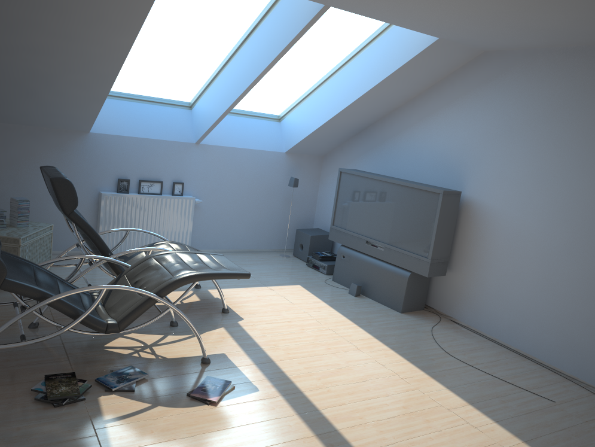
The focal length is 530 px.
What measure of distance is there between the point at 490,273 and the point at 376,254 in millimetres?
1346

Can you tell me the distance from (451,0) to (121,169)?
14.4 feet

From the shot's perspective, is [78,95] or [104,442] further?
[78,95]

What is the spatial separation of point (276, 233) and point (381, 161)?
199 centimetres

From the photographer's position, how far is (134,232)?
6.74m

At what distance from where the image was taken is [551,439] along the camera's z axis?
370cm

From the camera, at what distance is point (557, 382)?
4.67m

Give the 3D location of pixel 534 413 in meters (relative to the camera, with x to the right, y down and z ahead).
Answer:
(1.80, 1.45, 4.04)

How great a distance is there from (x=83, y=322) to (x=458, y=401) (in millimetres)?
2818

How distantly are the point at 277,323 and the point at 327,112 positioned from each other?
119 inches

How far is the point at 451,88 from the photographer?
237 inches

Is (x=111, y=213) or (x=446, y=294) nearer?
(x=446, y=294)

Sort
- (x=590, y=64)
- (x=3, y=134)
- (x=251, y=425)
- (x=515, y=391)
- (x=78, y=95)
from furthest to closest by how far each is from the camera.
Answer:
(x=3, y=134)
(x=78, y=95)
(x=590, y=64)
(x=515, y=391)
(x=251, y=425)

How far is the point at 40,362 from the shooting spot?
12.5ft

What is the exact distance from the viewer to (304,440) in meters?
3.29

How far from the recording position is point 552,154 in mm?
4971

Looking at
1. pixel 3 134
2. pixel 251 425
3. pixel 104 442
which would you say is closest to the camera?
pixel 104 442

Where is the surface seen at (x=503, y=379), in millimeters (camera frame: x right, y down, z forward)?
(1779, 1345, 4589)

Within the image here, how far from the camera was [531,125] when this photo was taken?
515 cm

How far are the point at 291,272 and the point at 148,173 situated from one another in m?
2.25

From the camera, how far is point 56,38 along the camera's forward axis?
14.8 feet

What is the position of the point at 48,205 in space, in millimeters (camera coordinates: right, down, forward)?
(-2940, -212, 6263)

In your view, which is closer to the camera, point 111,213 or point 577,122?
point 577,122
